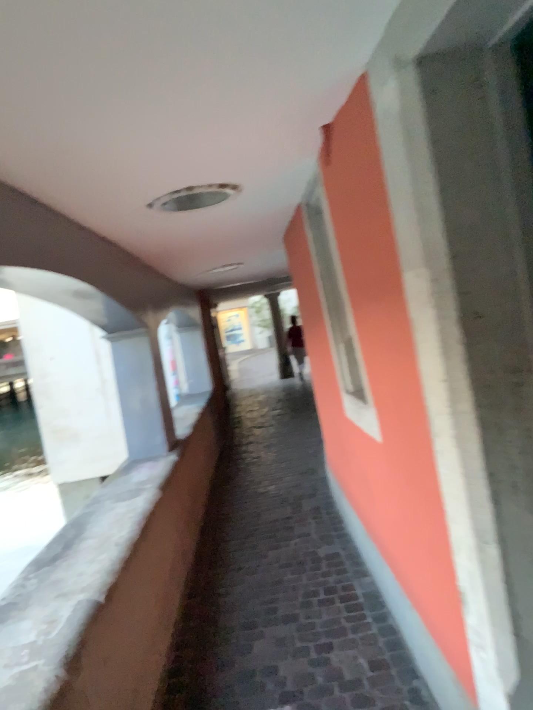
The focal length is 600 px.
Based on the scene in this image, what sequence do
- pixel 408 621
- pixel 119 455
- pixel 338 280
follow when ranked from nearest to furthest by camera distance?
pixel 408 621, pixel 338 280, pixel 119 455

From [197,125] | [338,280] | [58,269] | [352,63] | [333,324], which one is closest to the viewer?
[352,63]

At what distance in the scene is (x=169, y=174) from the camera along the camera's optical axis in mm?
2092

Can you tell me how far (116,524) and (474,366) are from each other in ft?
6.08

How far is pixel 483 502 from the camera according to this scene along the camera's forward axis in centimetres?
140

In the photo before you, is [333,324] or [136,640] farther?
[333,324]

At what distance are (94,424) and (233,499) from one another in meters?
1.30

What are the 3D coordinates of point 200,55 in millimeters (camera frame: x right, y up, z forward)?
(-135, 605, 1240)

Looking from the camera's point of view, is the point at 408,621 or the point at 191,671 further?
the point at 191,671

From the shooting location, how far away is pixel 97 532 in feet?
8.39

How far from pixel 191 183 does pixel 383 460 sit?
1.28 meters

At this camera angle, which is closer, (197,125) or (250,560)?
(197,125)

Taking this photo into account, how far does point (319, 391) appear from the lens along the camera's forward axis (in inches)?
138

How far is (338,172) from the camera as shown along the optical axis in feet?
6.10

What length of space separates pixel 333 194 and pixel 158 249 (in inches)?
83.6

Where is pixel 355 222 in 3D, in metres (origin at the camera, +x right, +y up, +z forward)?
(0.26, 0.37, 1.76)

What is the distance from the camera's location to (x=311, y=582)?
10.0 ft

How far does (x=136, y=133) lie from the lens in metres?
1.63

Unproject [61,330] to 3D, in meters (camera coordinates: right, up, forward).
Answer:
(-1.20, 0.10, 3.53)

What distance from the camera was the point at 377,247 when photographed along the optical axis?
1724 mm

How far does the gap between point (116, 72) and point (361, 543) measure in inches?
96.0

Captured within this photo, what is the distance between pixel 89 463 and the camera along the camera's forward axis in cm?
389

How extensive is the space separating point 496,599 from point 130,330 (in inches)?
121
